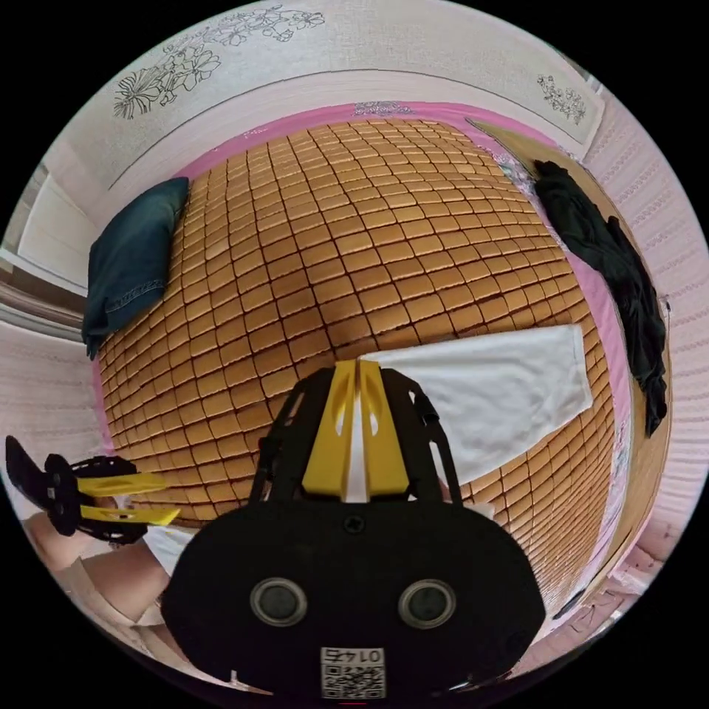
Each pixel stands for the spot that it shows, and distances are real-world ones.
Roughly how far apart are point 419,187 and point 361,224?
0.378 ft

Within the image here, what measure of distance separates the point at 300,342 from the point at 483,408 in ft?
0.61

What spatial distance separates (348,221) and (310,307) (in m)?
0.11

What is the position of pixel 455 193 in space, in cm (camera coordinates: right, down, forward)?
(13.8, -23.6, 21.5)

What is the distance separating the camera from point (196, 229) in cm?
20.6

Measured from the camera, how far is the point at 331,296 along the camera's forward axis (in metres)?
0.19

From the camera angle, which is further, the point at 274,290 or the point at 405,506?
the point at 274,290

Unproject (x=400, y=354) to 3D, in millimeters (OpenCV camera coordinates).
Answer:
(37, -5, 175)

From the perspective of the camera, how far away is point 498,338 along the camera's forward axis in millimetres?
183

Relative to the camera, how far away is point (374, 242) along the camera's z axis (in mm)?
200

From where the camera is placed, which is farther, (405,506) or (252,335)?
(252,335)

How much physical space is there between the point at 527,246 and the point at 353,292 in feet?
0.88

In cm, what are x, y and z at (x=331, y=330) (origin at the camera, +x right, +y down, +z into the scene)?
(-2.4, -2.8, 18.5)

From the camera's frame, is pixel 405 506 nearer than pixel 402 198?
Yes

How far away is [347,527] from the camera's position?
1.72 inches

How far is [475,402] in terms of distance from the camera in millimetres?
179

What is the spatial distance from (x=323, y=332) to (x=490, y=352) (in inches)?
6.49

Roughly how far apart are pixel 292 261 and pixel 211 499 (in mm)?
278

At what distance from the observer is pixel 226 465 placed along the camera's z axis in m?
0.17

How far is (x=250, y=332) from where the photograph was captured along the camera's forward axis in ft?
0.62

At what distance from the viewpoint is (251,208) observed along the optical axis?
20.9 centimetres
